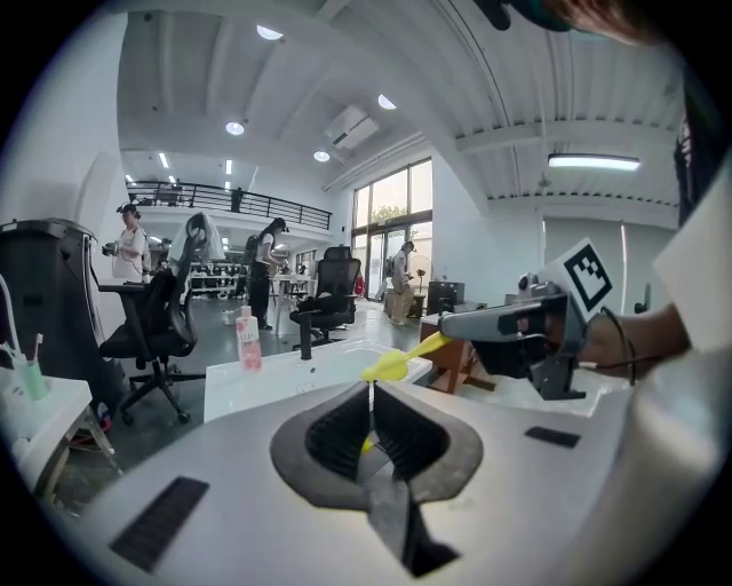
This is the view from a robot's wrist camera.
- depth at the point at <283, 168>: 4533 millimeters
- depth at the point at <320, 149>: 4240 millimeters
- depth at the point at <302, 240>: 6204 millimeters
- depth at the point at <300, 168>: 4917 millimeters
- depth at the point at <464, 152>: 1537 millimeters
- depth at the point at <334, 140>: 3696 millimeters
